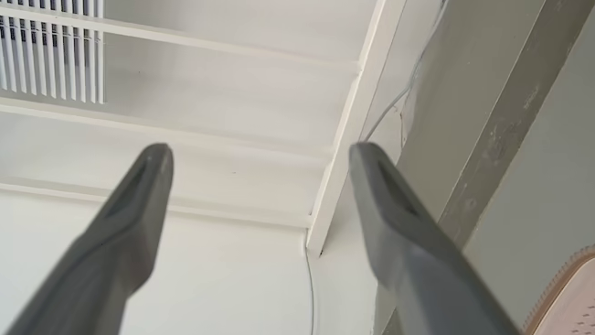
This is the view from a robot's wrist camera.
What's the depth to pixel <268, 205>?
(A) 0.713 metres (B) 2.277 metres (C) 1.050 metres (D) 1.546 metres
C
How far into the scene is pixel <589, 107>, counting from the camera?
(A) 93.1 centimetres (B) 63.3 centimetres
B
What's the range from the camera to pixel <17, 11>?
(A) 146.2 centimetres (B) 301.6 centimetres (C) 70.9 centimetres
C
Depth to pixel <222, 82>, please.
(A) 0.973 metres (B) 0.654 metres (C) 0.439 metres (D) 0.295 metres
A
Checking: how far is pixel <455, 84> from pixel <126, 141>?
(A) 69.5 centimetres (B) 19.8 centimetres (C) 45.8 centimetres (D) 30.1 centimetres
A
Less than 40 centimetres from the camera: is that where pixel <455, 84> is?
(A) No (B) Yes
A
